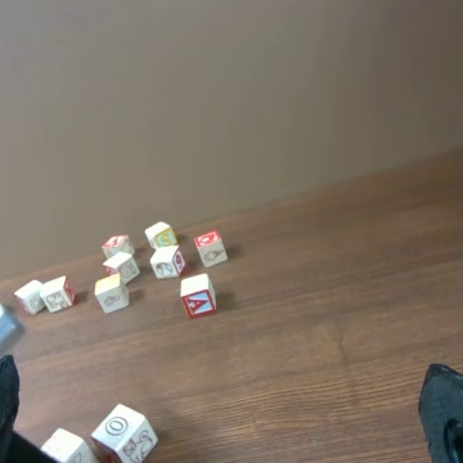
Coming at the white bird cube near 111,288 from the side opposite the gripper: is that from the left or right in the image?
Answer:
left
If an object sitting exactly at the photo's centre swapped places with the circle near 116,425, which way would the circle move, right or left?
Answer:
right
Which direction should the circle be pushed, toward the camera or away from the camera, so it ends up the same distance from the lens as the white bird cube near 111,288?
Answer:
away from the camera
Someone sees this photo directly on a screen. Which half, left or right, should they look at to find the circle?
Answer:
left
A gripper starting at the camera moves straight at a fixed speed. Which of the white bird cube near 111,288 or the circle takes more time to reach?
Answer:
the white bird cube
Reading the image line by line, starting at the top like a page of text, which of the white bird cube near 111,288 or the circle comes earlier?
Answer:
the white bird cube
